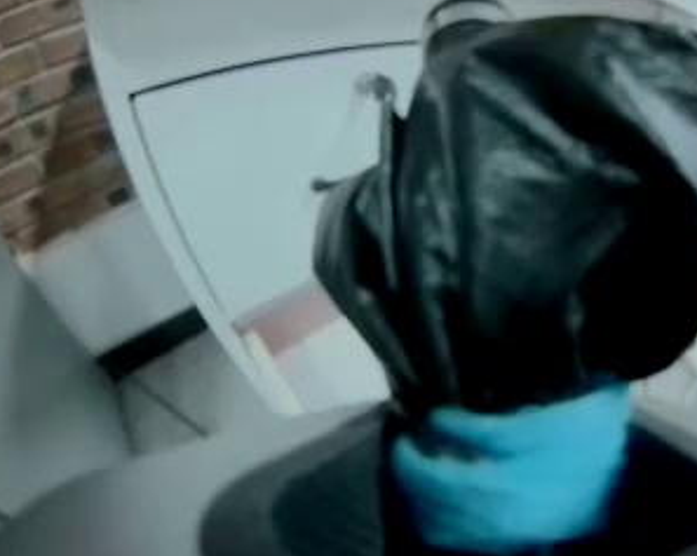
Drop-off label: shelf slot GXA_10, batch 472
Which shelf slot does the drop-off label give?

Slot GXA_10

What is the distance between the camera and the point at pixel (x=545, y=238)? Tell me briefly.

Estimated at 5.1 cm.

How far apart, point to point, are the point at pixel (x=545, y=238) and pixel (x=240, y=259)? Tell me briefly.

The distance is about 25.6 cm.

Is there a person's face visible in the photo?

No, no face is visible.

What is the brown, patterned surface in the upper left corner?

It is a brick wall.

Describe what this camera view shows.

A shiny, wrinkled black covering that looks like plastic fills much of the right side, with a bright blue band below it. Behind it is a pale door or panel with a handle, and part of a tiled floor shows at the lower left.

